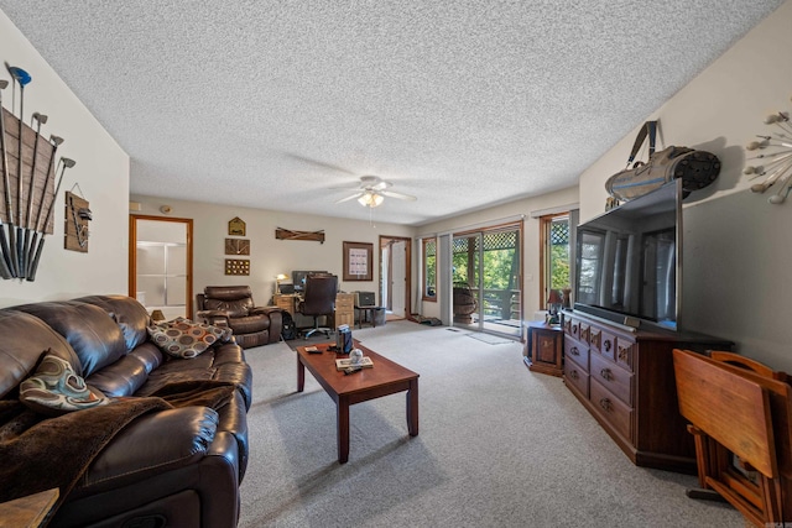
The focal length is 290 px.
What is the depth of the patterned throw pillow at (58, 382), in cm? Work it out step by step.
Endpoints: (41, 355), (106, 404)
True span ≈ 29.2 cm
Apparent span = √((106 - 41)² + (404 - 355)²) = 81 px
Distance from the camera = focal length · true span / apparent span = 290 · 29.2 / 81 = 104.5 cm
